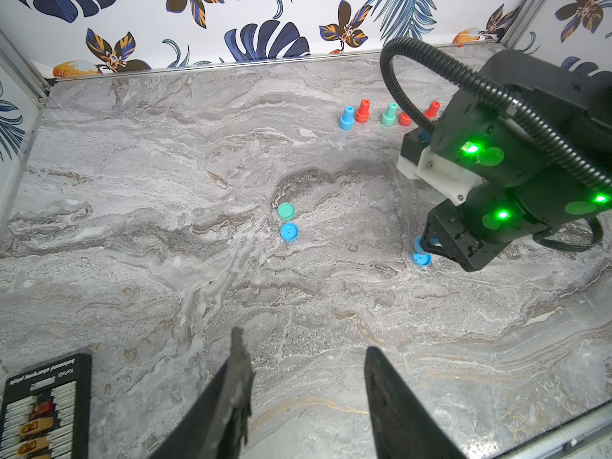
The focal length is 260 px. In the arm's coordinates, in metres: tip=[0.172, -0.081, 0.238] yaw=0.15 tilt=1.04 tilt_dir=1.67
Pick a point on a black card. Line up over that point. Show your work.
Black card: pixel (44, 405)
Spot straight below the gripper: (288, 382)
Offset right in the image ≈ -0.236 m
Offset up in the image ≈ -0.019 m
Image right, in the arm's axes = (cos(yaw), sin(yaw)) = (cos(0.15), sin(0.15)) = (0.989, 0.149)
Image up, in the arm's axes = (-sin(yaw), cos(yaw)) = (-0.149, 0.989)
Move = offset right × image right + offset up × image up = -0.236 × (0.989, 0.149) + (-0.019) × (-0.149, 0.989) = (-0.231, -0.054) m
Goal = tip + move = (0.172, -0.081) + (-0.231, -0.054) = (-0.059, -0.135) m
Length of the move = √((-0.231)² + (-0.054)²) = 0.237 m
Lined up before the move (within 0.02 m)? 0.237 ≥ 0.02, so no
